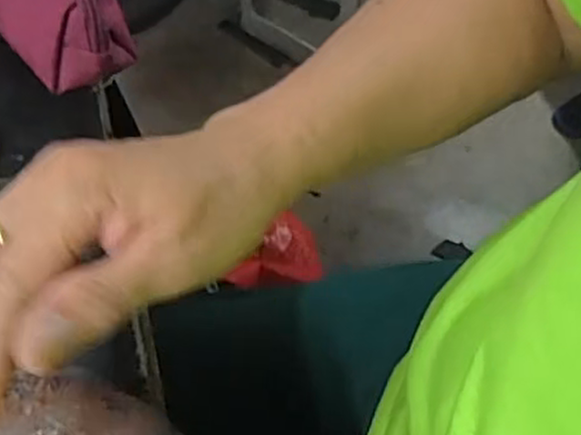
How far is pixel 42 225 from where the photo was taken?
0.236m

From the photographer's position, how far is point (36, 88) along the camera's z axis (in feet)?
1.418

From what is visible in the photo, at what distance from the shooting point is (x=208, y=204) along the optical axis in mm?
251

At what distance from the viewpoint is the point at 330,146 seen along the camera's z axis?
0.288 metres

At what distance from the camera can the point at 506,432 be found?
0.252 m

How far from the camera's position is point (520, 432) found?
0.246 metres

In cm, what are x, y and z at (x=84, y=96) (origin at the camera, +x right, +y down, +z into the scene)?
(-12.4, -7.2, 43.5)

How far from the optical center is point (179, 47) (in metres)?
1.518

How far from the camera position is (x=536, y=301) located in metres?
0.247

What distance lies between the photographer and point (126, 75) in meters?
1.473
